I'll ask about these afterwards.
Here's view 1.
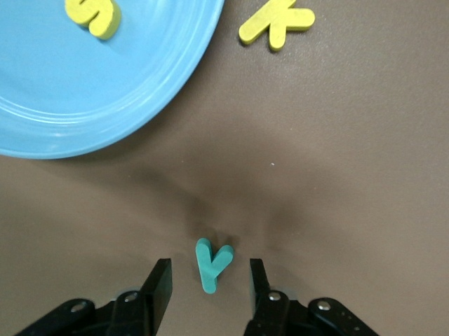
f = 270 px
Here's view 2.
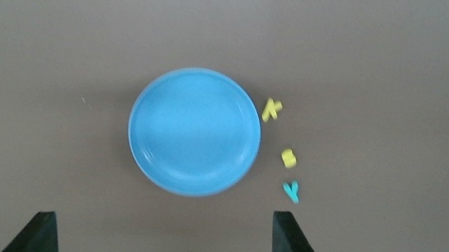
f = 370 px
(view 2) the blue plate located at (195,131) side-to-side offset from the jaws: 19 millimeters right
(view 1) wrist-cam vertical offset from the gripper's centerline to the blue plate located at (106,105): 99 millimeters up
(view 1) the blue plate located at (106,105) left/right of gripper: left
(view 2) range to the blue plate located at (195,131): 573 millimeters
